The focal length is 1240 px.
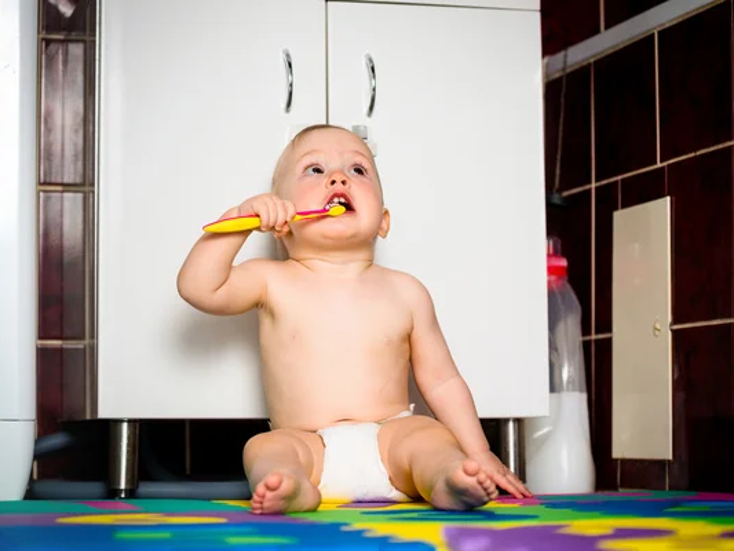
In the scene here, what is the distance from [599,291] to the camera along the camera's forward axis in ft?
6.34

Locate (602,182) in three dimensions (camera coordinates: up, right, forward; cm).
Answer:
(15, 37, 195)

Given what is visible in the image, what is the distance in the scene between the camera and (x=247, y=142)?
1.54m

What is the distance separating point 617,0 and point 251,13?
78cm

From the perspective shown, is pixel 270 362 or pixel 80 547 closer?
pixel 80 547

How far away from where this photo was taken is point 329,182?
141cm

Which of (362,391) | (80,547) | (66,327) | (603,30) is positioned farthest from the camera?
(603,30)

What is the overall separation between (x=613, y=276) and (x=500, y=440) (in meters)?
0.37

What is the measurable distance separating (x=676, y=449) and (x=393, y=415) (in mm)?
505

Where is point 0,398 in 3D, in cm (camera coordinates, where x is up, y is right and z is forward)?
(-14, -42, 142)

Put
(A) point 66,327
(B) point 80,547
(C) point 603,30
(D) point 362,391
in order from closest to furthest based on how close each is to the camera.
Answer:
1. (B) point 80,547
2. (D) point 362,391
3. (A) point 66,327
4. (C) point 603,30

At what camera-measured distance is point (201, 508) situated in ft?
4.09

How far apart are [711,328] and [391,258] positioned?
0.45 meters

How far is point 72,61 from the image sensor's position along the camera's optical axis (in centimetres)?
165

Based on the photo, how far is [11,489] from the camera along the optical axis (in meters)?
1.41

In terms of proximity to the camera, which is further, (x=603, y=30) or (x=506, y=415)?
(x=603, y=30)

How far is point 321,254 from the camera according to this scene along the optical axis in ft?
4.74

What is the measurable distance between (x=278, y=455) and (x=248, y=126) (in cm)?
48

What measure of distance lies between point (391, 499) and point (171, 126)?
539mm

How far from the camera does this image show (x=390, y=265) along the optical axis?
158cm

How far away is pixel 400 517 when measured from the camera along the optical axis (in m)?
1.09

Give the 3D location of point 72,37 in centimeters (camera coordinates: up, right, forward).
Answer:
(31, -39, 164)
